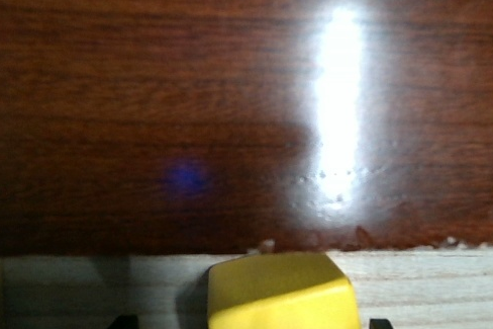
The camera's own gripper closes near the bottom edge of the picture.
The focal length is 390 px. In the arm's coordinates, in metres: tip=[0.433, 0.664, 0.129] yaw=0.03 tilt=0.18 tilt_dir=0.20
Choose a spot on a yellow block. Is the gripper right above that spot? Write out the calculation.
Yellow block: at (284, 318)
Going straight down, the gripper lands at: (257, 328)
Gap right in the image ≈ 0.004 m
Gap up in the image ≈ 0.021 m
Image right, in the arm's axes = (cos(yaw), sin(yaw)) = (cos(0.03), sin(0.03)) = (1.000, 0.030)
Image up, in the arm's axes = (-sin(yaw), cos(yaw)) = (-0.030, 1.000)
Move = gap right · image right + gap up · image up = 0.004 · (1.000, 0.030) + 0.021 · (-0.030, 1.000) = (0.003, 0.021) m
Target = tip + move = (0.433, 0.664) + (0.003, 0.021) = (0.436, 0.685) m
Length of the move = √(0.003² + 0.021²) = 0.021 m
Lined up (within 0.02 m)? 0.021 ≥ 0.02, so no
